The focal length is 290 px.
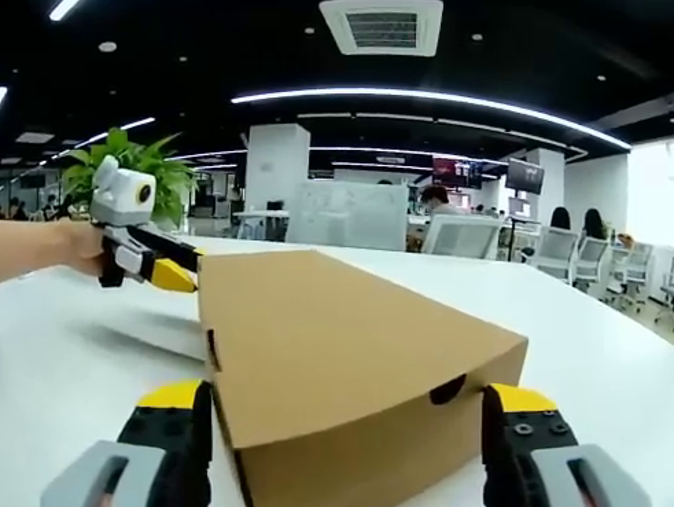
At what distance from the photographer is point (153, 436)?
0.196 feet

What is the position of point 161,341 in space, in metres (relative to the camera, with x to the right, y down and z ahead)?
(-0.204, 0.101, 0.279)

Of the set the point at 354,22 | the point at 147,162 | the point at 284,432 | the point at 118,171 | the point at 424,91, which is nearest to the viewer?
the point at 284,432

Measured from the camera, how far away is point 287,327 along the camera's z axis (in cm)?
14.6

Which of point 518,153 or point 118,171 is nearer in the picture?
point 118,171

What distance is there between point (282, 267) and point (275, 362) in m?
0.166

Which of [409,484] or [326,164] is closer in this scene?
[409,484]

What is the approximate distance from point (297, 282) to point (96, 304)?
37.9cm

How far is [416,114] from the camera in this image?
456.1 cm

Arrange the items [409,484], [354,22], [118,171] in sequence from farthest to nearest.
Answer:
[354,22] → [118,171] → [409,484]

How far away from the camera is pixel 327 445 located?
76 mm

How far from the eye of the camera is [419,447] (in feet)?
0.326

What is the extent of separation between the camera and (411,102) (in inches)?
160.28

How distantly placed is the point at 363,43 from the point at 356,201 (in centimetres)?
212.0

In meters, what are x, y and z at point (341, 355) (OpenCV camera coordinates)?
(0.002, 0.045, 0.121)

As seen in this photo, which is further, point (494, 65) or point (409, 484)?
point (494, 65)

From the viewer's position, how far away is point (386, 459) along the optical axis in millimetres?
91

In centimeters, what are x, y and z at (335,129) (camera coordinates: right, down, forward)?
(-2.4, -239.9, 525.4)

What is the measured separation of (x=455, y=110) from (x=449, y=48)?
2064 millimetres

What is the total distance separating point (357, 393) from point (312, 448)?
2.7cm

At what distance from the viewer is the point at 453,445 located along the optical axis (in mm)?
114

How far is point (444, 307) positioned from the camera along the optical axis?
18.0cm

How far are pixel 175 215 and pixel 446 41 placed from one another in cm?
288.1
